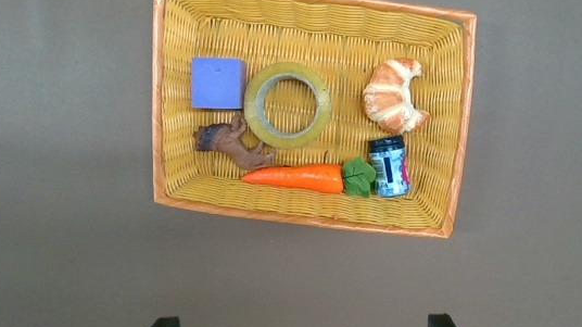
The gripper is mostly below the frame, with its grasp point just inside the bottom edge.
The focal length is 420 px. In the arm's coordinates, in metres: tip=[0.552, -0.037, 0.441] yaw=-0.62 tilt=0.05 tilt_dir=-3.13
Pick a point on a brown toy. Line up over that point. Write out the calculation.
Brown toy: at (216, 137)
Spot straight below the gripper: (334, 170)
Offset right in the image: about -0.157 m
Offset up in the image: about 0.045 m
Image right, in the arm's axes = (cos(yaw), sin(yaw)) = (cos(-0.62), sin(-0.62)) = (0.814, -0.581)
Image up, in the arm's axes = (-sin(yaw), cos(yaw)) = (0.581, 0.814)
Move = offset right * image right + offset up * image up = -0.157 * (0.814, -0.581) + 0.045 * (0.581, 0.814) = (-0.102, 0.128) m
Goal = tip + move = (0.552, -0.037) + (-0.102, 0.128) = (0.450, 0.091) m
Length of the move = sqrt((-0.102)^2 + 0.128^2) = 0.164 m
Lined up before the move (within 0.02 m)? 0.164 >= 0.02, so no
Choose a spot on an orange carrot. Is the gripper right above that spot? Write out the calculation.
Orange carrot: at (315, 177)
Spot straight below the gripper: (334, 170)
Offset right in the image: about -0.026 m
Offset up in the image: about -0.010 m
Image right, in the arm's axes = (cos(yaw), sin(yaw)) = (cos(-0.62), sin(-0.62)) = (0.814, -0.581)
Image up, in the arm's axes = (-sin(yaw), cos(yaw)) = (0.581, 0.814)
Move = offset right * image right + offset up * image up = -0.026 * (0.814, -0.581) + (-0.010) * (0.581, 0.814) = (-0.027, 0.007) m
Goal = tip + move = (0.552, -0.037) + (-0.027, 0.007) = (0.525, -0.030) m
Length of the move = sqrt((-0.027)^2 + 0.007^2) = 0.028 m
Lined up (within 0.02 m)? 0.028 >= 0.02, so no
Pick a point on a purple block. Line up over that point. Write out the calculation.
Purple block: at (218, 79)
Spot straight below the gripper: (334, 170)
Offset right in the image: about -0.142 m
Offset up in the image: about 0.118 m
Image right, in the arm's axes = (cos(yaw), sin(yaw)) = (cos(-0.62), sin(-0.62)) = (0.814, -0.581)
Image up, in the arm's axes = (-sin(yaw), cos(yaw)) = (0.581, 0.814)
Move = offset right * image right + offset up * image up = -0.142 * (0.814, -0.581) + 0.118 * (0.581, 0.814) = (-0.047, 0.179) m
Goal = tip + move = (0.552, -0.037) + (-0.047, 0.179) = (0.505, 0.142) m
Length of the move = sqrt((-0.047)^2 + 0.179^2) = 0.185 m
Lined up before the move (within 0.02 m)? 0.185 >= 0.02, so no
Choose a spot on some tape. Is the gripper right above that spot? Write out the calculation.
Tape: at (274, 74)
Spot straight below the gripper: (334, 170)
Offset right in the image: about -0.076 m
Offset up in the image: about 0.125 m
Image right, in the arm's axes = (cos(yaw), sin(yaw)) = (cos(-0.62), sin(-0.62)) = (0.814, -0.581)
Image up, in the arm's axes = (-sin(yaw), cos(yaw)) = (0.581, 0.814)
Move = offset right * image right + offset up * image up = -0.076 * (0.814, -0.581) + 0.125 * (0.581, 0.814) = (0.011, 0.146) m
Goal = tip + move = (0.552, -0.037) + (0.011, 0.146) = (0.563, 0.109) m
Length of the move = sqrt(0.011^2 + 0.146^2) = 0.146 m
Lined up (within 0.02 m)? 0.146 >= 0.02, so no
